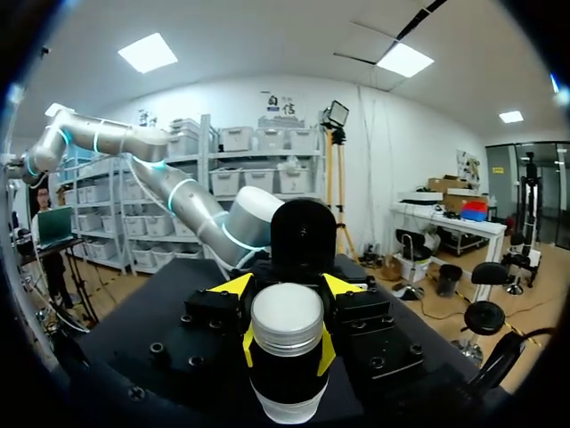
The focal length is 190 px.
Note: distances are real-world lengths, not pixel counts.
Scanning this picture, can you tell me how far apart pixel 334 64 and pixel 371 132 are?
108.6 cm

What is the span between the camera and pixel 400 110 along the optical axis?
7.692 feet

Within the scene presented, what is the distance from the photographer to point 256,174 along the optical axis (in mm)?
1674

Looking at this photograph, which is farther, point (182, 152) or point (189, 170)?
point (189, 170)

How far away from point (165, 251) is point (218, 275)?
160.1 centimetres

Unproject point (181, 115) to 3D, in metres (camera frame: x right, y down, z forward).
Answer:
(-1.491, -1.314, 2.040)

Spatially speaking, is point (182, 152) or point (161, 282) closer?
point (161, 282)

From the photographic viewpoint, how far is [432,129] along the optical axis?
2.447 m

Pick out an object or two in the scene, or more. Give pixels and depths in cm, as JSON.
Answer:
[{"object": "cap", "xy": [285, 321], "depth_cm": 7.5}]

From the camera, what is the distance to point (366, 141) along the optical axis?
2.327 m

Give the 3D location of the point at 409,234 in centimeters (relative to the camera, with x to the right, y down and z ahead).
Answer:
(100.1, 19.4, 133.1)

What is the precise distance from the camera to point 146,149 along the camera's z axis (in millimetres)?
382

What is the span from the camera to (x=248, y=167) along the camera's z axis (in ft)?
6.900

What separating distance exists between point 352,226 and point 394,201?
79.5cm

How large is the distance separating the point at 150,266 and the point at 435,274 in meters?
3.322

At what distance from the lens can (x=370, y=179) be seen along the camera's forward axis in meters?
2.380

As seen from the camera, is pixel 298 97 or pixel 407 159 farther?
pixel 407 159

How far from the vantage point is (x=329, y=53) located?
1607 millimetres
